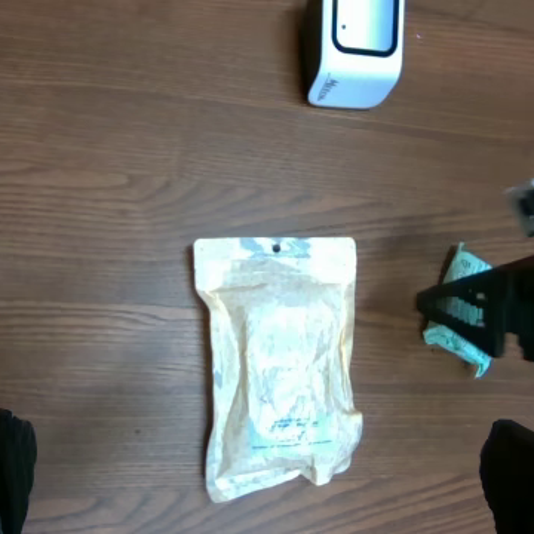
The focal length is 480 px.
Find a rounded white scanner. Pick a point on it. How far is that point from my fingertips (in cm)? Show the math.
Where the fingertips would meet: pixel (247, 438), depth ≈ 9.5 cm
Rounded white scanner: pixel (350, 34), depth ≈ 46.8 cm
Forward = object depth - fingertip depth = 46.8 - 9.5 = 37.3 cm
Right of the fingertips ≈ 9.7 cm
Down from the fingertips ≈ -26.2 cm
Total distance = √(forward² + right² + down²) = √(37.3² + 9.7² + (-26.2)²) = 46.6 cm
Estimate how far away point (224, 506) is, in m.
0.427
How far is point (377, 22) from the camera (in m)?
0.474
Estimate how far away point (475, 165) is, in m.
0.568
